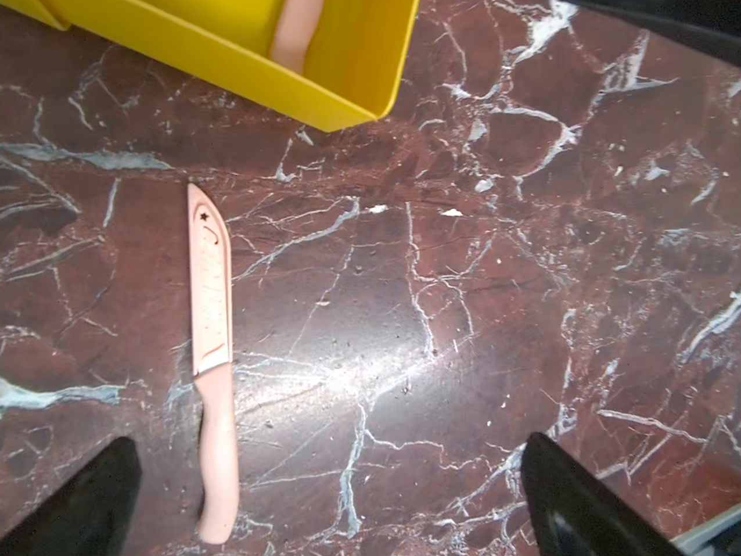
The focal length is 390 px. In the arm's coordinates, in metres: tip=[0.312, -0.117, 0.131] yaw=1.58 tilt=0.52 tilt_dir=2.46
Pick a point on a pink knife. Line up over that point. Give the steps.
Pink knife: at (211, 271)
Where the gripper would land: (252, 316)
Offset right in the picture ≈ -0.021 m
Offset up in the picture ≈ 0.025 m
Picture right, in the arm's axes = (cos(yaw), sin(yaw)) = (cos(1.58), sin(1.58)) = (-0.009, 1.000)
Picture up, in the arm's axes = (-sin(yaw), cos(yaw)) = (-1.000, -0.009)
Move = offset right · picture right + offset up · picture up = -0.021 · (-0.009, 1.000) + 0.025 · (-1.000, -0.009) = (-0.025, -0.021) m
Target = tip + move = (0.312, -0.117) + (-0.025, -0.021) = (0.287, -0.138) m
Length of the move = √((-0.025)² + (-0.021)²) = 0.033 m
Lined up before moving (within 0.02 m)? 0.033 ≥ 0.02, so no
